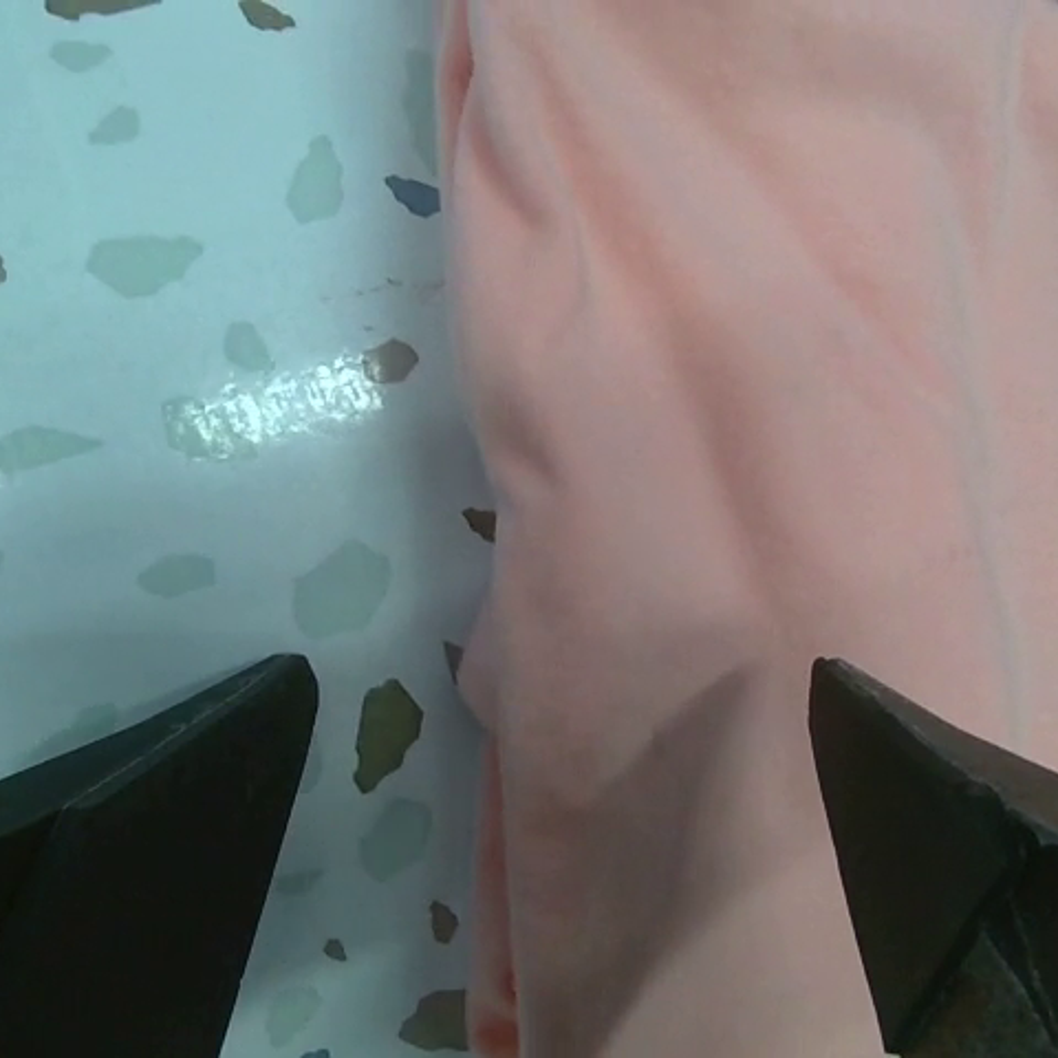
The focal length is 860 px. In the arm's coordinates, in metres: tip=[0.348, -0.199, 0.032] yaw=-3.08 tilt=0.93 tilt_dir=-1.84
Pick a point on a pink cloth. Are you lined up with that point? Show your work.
Pink cloth: pixel (878, 314)
Spot straight below the gripper: (557, 678)
Error right in the image ≈ 0.068 m
Error up in the image ≈ 0.071 m
Image right, in the arm's axes = (cos(yaw), sin(yaw)) = (cos(-3.08), sin(-3.08)) = (-0.998, -0.062)
Image up, in the arm's axes = (-sin(yaw), cos(yaw)) = (0.062, -0.998)
Move = error right × image right + error up × image up = 0.068 × (-0.998, -0.062) + 0.071 × (0.062, -0.998) = (-0.063, -0.075) m
New position = tip + move = (0.348, -0.199) + (-0.063, -0.075) = (0.285, -0.274) m
Distance to move = √((-0.063)² + (-0.075)²) = 0.098 m
Lined up (within 0.02 m)? 0.098 ≥ 0.02, so no
